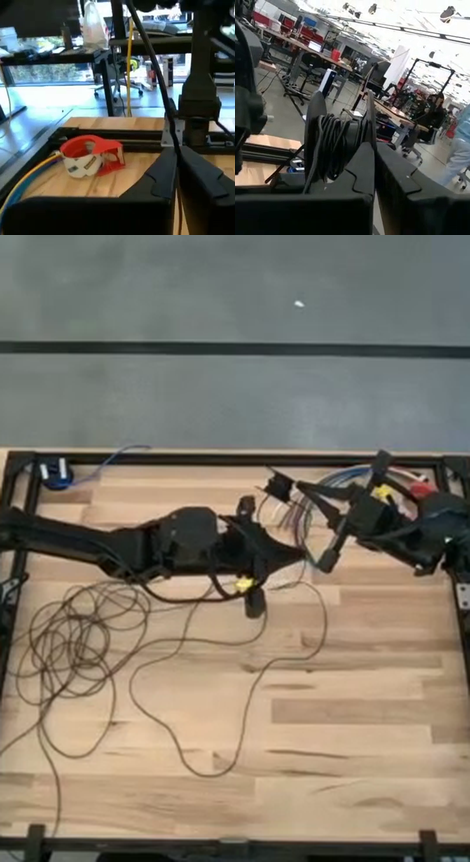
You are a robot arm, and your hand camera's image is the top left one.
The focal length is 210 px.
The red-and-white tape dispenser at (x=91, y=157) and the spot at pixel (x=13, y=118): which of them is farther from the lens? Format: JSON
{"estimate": "spot at pixel (x=13, y=118)"}

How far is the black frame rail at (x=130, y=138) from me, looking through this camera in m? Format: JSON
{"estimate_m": 0.55}

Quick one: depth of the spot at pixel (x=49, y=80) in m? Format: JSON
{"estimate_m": 3.73}

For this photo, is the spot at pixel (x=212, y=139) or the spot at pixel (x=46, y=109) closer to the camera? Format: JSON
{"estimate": "spot at pixel (x=212, y=139)"}

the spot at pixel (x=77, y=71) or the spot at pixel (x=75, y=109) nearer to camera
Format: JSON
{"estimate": "spot at pixel (x=75, y=109)"}

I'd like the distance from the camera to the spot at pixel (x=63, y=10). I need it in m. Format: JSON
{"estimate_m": 3.09}

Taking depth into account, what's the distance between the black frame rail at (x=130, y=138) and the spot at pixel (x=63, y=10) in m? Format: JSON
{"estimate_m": 3.06}

